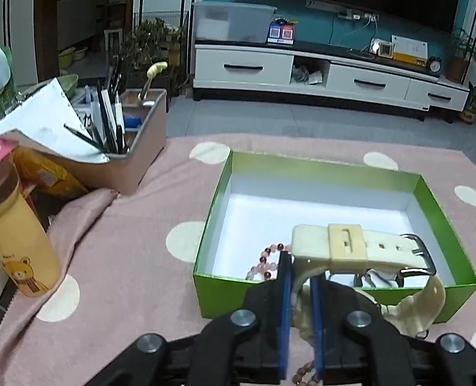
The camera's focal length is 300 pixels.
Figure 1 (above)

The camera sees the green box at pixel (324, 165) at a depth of 39.1 centimeters.
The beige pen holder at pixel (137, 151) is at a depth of 42.3 centimeters.
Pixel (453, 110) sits 192.2 centimeters from the camera.
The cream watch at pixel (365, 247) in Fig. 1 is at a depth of 9.6 centimeters.
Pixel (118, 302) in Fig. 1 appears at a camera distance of 29.2 centimeters.
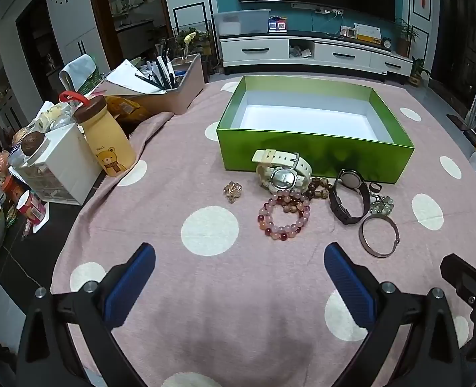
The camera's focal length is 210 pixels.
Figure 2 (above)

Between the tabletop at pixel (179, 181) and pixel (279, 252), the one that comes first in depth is pixel (279, 252).
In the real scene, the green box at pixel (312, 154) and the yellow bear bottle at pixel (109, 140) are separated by 31.5 centimeters, point to point.
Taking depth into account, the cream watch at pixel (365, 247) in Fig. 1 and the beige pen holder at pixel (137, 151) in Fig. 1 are 38.7 centimeters apart.
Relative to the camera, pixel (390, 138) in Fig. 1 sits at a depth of 165.0 centimeters.
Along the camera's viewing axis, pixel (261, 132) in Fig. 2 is 24.1 centimeters out.
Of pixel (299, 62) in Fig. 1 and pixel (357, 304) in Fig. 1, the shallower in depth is pixel (357, 304) in Fig. 1.
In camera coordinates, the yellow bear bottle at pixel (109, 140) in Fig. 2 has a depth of 28.4 centimeters.
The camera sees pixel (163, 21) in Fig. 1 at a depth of 172.0 centimeters.
